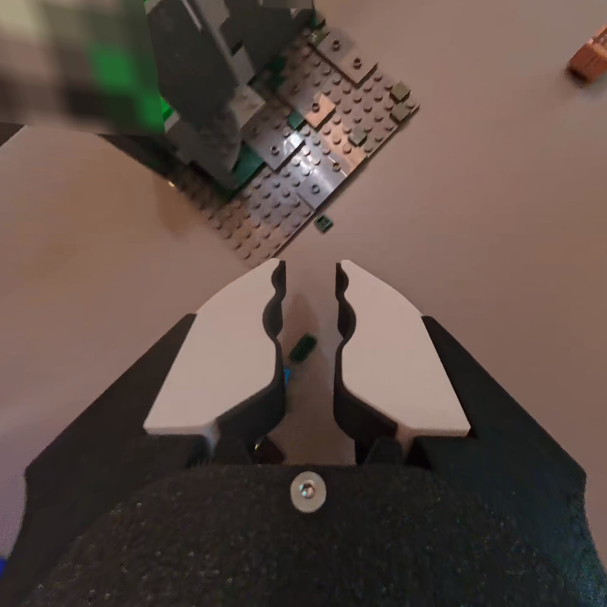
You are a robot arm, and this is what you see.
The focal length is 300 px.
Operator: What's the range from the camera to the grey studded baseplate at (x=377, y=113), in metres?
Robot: Around 0.155 m
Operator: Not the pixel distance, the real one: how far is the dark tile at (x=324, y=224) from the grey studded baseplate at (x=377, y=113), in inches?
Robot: Around 2.6 in
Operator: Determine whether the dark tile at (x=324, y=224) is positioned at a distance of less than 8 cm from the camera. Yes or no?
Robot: No
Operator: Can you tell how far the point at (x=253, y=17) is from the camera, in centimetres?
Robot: Around 13.8 cm
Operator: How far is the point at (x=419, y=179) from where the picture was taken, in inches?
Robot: Around 6.2 in
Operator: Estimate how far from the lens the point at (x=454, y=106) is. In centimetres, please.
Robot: Around 15.3 cm
